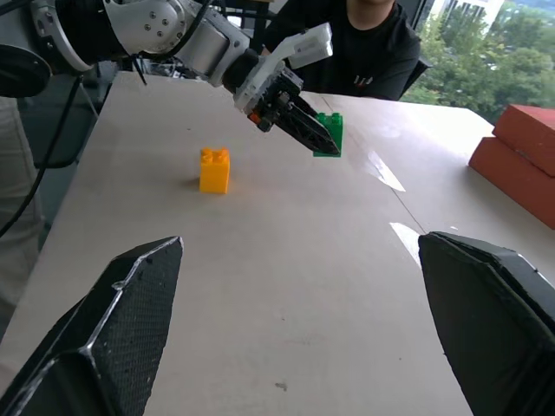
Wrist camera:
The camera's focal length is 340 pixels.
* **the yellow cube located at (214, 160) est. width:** 3.1 centimeters
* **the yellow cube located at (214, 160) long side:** 4.8 centimeters
